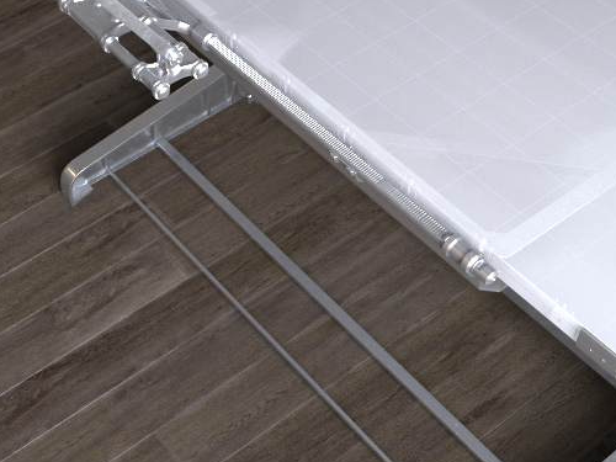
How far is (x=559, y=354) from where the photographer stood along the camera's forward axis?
6.04 feet

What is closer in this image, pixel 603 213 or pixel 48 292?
pixel 603 213

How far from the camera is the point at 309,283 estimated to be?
191 cm

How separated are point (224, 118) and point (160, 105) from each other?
17cm

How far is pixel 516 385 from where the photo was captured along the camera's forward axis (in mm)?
1803

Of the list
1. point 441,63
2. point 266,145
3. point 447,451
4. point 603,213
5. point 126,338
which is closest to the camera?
point 603,213

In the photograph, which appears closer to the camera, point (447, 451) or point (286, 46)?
point (286, 46)

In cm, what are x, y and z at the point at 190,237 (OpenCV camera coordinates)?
(-22, 1, 200)

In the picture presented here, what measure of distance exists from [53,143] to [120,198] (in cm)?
21

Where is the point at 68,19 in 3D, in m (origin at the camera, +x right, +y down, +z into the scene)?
(-0.53, -0.47, 2.40)

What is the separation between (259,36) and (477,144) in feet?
0.87

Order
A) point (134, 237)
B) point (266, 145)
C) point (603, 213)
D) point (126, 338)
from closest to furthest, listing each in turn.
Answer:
point (603, 213)
point (126, 338)
point (134, 237)
point (266, 145)

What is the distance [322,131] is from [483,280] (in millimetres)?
223

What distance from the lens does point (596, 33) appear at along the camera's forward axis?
1.16 meters

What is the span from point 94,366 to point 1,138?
600 millimetres

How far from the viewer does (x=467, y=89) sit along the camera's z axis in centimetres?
111

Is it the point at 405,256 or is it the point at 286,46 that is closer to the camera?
the point at 286,46

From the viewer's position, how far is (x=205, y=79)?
2105mm

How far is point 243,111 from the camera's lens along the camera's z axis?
7.25 ft

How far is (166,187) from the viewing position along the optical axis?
2.08 m

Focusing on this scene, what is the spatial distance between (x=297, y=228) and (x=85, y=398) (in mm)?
505

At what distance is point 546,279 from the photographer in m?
0.95

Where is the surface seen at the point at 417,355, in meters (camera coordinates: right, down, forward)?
(0.18, 0.21, 1.84)
